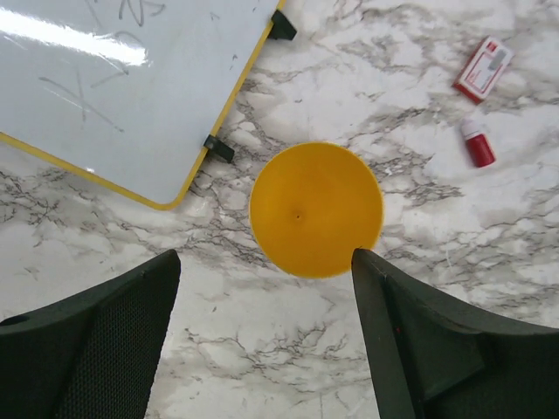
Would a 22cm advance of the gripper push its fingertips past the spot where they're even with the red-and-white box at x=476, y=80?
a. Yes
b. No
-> b
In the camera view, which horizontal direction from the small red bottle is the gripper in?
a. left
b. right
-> a
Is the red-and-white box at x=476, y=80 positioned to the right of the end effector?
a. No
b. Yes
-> b
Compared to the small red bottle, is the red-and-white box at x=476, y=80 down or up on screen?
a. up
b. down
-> a
